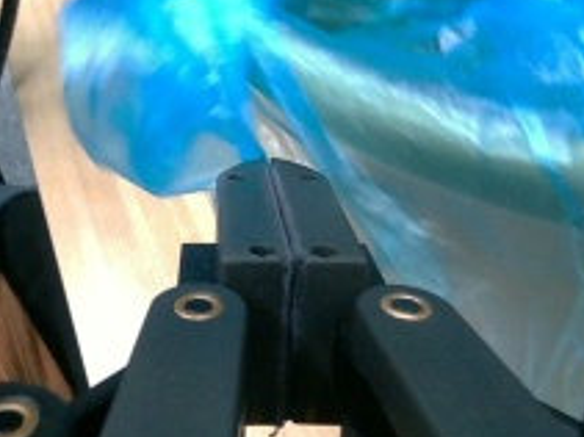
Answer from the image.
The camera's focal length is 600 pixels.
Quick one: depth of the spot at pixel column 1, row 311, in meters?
0.326 meters.
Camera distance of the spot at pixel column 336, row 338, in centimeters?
8.1 centimeters.
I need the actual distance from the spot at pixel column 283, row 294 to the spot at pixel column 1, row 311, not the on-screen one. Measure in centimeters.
29.9 centimeters.
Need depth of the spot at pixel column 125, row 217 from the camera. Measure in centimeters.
33.7 centimeters.
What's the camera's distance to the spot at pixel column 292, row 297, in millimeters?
81 millimeters.
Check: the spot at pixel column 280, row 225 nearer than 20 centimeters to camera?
Yes.
